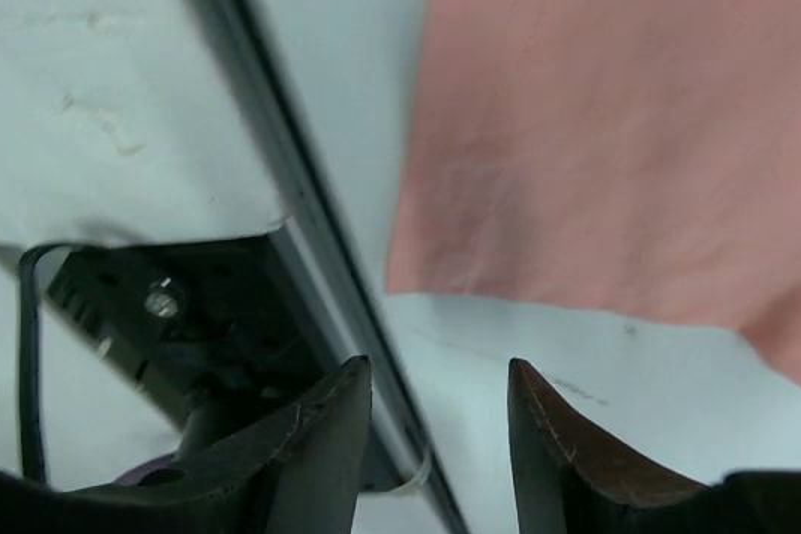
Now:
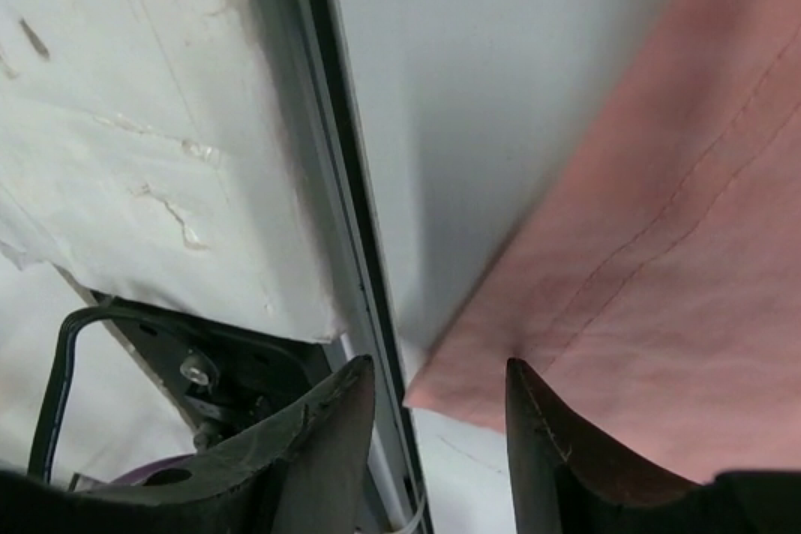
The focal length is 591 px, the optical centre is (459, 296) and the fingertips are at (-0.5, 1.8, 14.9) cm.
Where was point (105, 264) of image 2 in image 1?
[48, 211]
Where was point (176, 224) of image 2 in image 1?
[105, 133]
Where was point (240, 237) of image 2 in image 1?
[168, 122]
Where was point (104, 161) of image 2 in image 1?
[23, 77]
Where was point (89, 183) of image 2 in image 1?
[15, 114]
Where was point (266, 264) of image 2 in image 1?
[200, 148]
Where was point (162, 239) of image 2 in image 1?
[96, 157]
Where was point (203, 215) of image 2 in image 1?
[127, 108]
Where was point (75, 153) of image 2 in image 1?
out of view
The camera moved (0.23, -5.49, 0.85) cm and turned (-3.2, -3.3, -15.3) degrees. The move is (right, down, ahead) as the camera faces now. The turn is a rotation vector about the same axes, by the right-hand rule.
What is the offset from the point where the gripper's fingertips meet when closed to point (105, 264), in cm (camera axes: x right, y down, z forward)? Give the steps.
Same point in image 1: (48, 211)
Lens distortion: small
With the camera's turn undone = (48, 211) rotated by (3.2, 3.3, 15.3) degrees = (131, 82)
Parallax in y = 82 - 264 = -182 px
Pixels from centre = 82 - 296 = -214 px
Depth = (focal length · move down - pixels from centre · move ahead) / parallax = (591 · (-5.49) - (-214) · 0.85) / (-182) = (-3244.59 - (-181.9)) / (-182) = -3062.69 / (-182) = 16.8 cm
Right of the camera = (x - centre x) · depth / focal length = (105 - 459) · 16.8 / 591 = -10.1 cm
Down from the camera = (y - centre y) · depth / focal length = (264 - 296) · 16.8 / 591 = -0.9 cm
Offset = (right, down, depth) - fingertips = (-10.1, -0.9, 16.8) - (-0.5, 1.8, 14.9) = (-9.6, -2.7, 1.9) cm
Would the fingertips close on that exact spot? no
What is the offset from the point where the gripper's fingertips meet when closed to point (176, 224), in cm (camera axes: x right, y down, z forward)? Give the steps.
Same point in image 1: (105, 133)
Lens distortion: small
With the camera's turn undone = (105, 133) rotated by (3.2, 3.3, 15.3) degrees = (201, 20)
Parallax in y = 20 - 224 = -204 px
Pixels from centre = 20 - 296 = -276 px
Depth = (focal length · move down - pixels from centre · move ahead) / parallax = (591 · (-5.49) - (-276) · 0.85) / (-204) = (-3244.59 - (-234.6)) / (-204) = -3009.99 / (-204) = 14.8 cm
Right of the camera = (x - centre x) · depth / focal length = (176 - 459) · 14.8 / 591 = -7.1 cm
Down from the camera = (y - centre y) · depth / focal length = (224 - 296) · 14.8 / 591 = -1.8 cm
Offset = (right, down, depth) - fingertips = (-7.1, -1.8, 14.8) - (-0.5, 1.8, 14.9) = (-6.6, -3.6, -0.1) cm
Would the fingertips close on that exact spot? no
